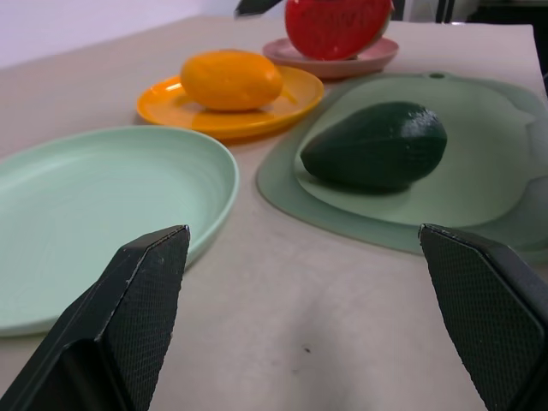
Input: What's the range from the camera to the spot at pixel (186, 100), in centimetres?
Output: ~37 cm
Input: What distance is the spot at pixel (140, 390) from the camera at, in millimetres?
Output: ~68 mm
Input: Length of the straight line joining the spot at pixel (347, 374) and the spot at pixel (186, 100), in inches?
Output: ~13 in
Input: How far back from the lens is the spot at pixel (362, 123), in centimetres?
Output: ~20 cm
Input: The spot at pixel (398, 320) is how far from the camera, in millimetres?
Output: ~152 mm
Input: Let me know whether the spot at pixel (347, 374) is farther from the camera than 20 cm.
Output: Nope
